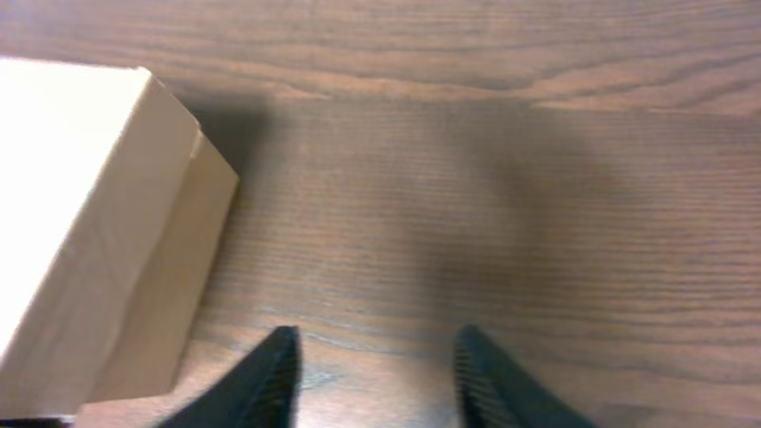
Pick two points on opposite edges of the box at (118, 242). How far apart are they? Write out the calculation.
Real size ≈ 14.0 cm
Endpoints: (118, 69), (118, 397)
Apparent size = 397 - 69 = 328 px
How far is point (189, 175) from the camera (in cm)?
19.2
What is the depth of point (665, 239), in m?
0.222
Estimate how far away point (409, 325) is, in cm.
21.2
